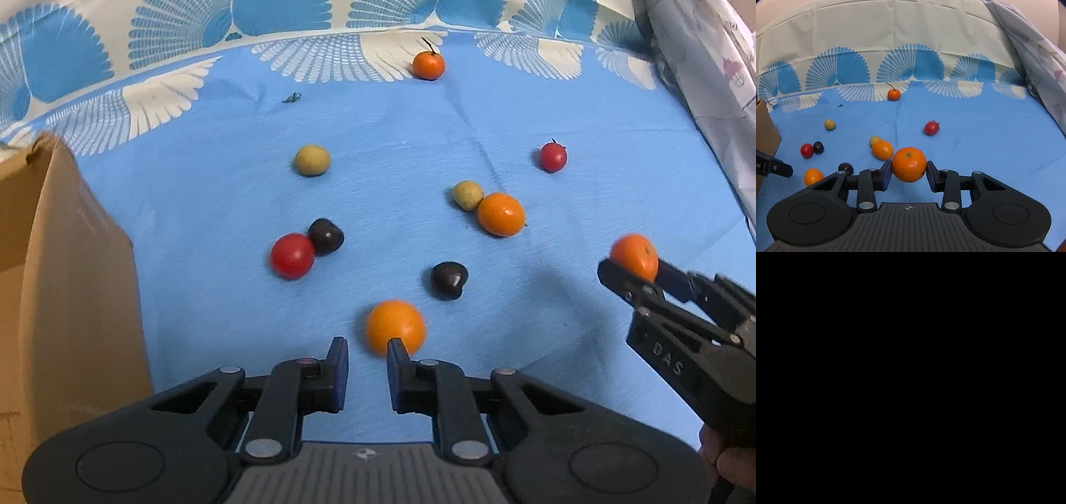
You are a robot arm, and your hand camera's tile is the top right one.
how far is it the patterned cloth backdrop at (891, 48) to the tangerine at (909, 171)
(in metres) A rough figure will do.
It comes to 0.49 metres.
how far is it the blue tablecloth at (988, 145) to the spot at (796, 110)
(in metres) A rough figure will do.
It comes to 0.58 metres.
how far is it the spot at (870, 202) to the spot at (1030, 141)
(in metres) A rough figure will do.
It comes to 0.41 metres.
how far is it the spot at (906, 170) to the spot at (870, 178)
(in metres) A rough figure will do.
It comes to 0.05 metres.
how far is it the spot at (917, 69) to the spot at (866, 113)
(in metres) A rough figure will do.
It comes to 0.28 metres.
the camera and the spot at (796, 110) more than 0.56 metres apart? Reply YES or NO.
NO
